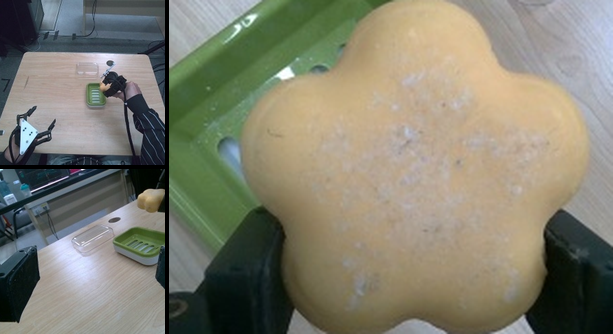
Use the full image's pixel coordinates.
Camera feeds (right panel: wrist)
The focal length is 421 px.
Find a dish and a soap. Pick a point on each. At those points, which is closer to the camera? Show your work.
Dish: pixel (189, 132), depth: about 16.2 cm
Soap: pixel (411, 168), depth: about 7.4 cm
Depths: 7.4 < 16.2
Closer to the camera: soap
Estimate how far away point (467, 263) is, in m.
0.076
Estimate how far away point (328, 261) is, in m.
0.076
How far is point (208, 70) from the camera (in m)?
0.152
